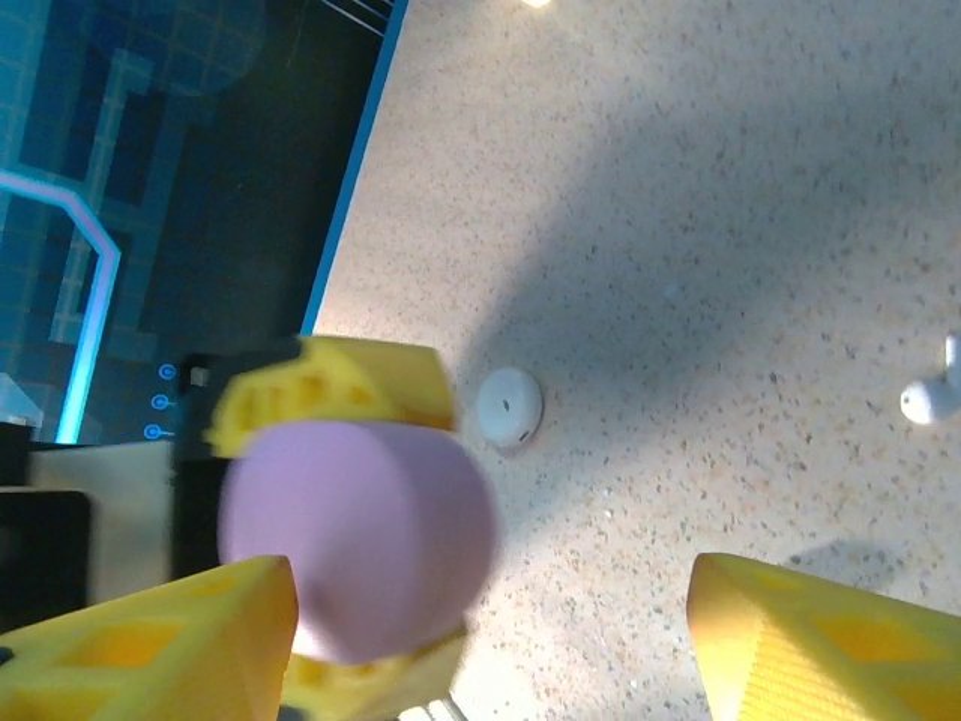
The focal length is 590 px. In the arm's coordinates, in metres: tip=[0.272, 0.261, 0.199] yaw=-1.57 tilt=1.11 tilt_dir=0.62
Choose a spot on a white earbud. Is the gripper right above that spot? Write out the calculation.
White earbud: pixel (933, 398)
Where the gripper would land: (491, 584)
Error right in the picture ≈ 0.028 m
Error up in the picture ≈ 0.057 m
Picture right, in the arm's axes = (cos(yaw), sin(yaw)) = (cos(-1.57), sin(-1.57)) = (0.001, -1.000)
Picture up, in the arm's axes = (-sin(yaw), cos(yaw)) = (1.000, 0.001)
Move = error right × picture right + error up × picture up = 0.028 × (0.001, -1.000) + 0.057 × (1.000, 0.001) = (0.057, -0.028) m
Goal = tip + move = (0.272, 0.261) + (0.057, -0.028) = (0.329, 0.233) m
Distance to move = √(0.057² + (-0.028)²) = 0.064 m
Lined up (within 0.02 m)? 0.064 ≥ 0.02, so no
